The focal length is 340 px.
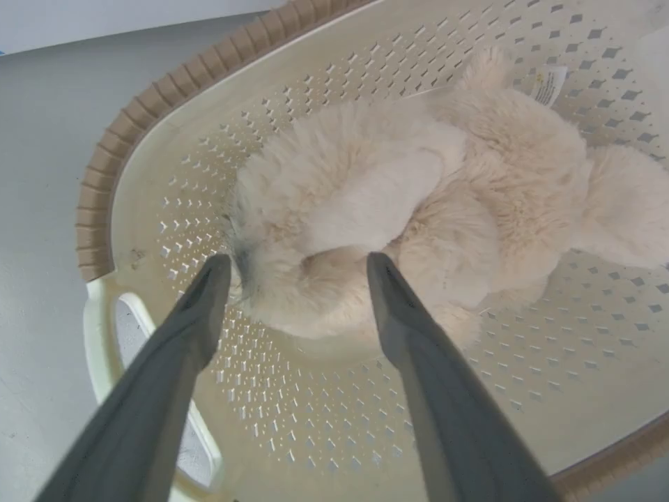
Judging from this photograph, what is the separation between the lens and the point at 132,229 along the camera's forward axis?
5.46 inches

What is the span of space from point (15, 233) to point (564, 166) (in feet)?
1.328

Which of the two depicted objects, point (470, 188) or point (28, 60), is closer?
point (470, 188)

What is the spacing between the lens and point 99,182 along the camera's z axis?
0.405 feet

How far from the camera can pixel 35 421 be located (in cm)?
30.1

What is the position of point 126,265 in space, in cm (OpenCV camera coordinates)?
(-8.7, 0.6, 13.4)

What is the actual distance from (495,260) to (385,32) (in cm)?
11.4

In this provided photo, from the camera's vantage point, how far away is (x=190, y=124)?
0.135 metres

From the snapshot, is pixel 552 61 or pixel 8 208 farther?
pixel 8 208

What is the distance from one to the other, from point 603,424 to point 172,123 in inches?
10.03

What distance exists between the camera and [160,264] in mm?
151

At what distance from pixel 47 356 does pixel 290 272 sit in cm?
30.2

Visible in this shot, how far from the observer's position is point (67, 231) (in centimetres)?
27.4

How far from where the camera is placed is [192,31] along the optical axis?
0.252m

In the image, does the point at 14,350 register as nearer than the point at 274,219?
No

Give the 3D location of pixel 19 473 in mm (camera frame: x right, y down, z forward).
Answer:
(-316, 225, 308)

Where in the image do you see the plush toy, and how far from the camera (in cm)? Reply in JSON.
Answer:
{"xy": [424, 202], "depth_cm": 15.7}

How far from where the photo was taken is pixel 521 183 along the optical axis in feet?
0.546
